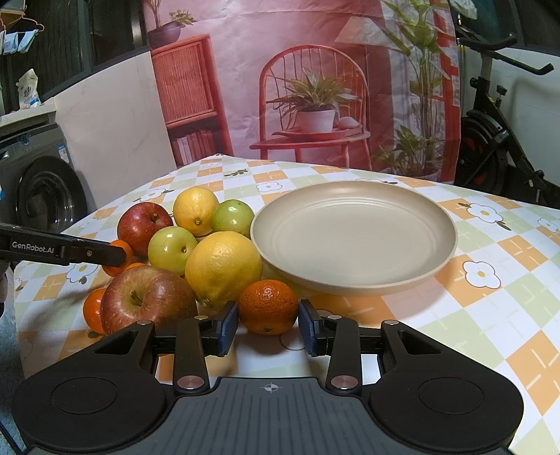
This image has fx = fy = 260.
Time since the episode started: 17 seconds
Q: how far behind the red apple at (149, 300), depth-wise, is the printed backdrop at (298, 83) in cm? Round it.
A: 65 cm.
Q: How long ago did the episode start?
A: The episode started 17 seconds ago.
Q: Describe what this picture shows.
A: A black gripper is at an orange fruit beside other red, yellow and green fruit and an empty beige plate, on a table with a checked flower-patterned cover in front of a pink printed backdrop.
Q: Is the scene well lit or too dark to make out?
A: The scene is well lit, and the objects on the table are easy to make out.
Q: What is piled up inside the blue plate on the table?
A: The plate is beige rather than blue, and there is nothing in it.
